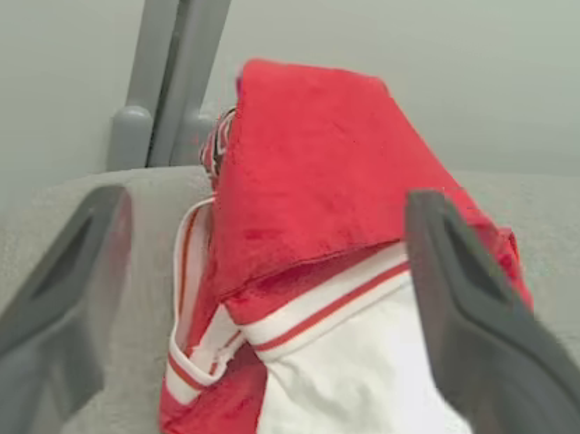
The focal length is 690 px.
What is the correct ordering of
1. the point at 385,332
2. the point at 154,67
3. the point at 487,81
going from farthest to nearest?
1. the point at 487,81
2. the point at 154,67
3. the point at 385,332

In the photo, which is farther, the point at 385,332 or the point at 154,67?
the point at 154,67

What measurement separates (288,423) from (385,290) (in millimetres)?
63

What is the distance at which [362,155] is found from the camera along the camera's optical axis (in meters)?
0.29

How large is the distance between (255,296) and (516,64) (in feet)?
2.10

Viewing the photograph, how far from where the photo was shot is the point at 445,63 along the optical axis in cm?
77.0

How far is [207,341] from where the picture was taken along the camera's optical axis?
0.961 feet

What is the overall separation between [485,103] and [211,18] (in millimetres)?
364

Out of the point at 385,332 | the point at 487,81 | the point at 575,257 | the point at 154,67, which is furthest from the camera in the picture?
the point at 487,81

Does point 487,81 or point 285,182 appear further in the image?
point 487,81

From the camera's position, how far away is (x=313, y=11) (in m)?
0.68

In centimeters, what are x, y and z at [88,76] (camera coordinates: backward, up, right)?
(-64.3, 13.7, -19.5)

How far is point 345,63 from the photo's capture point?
0.73 metres

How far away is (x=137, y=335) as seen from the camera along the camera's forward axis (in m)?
0.32

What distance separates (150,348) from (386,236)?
0.12 meters

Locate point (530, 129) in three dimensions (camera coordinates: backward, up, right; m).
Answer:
(-0.883, 0.113, 0.305)

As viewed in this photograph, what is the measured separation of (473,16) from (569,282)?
405mm

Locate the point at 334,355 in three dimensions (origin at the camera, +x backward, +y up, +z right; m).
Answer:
(-0.274, -0.053, 0.017)

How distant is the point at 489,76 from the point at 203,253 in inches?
23.22

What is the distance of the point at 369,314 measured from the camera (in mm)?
278

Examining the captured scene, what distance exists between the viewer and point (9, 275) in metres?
0.35

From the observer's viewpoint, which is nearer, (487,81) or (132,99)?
(132,99)

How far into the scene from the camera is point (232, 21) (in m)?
0.66
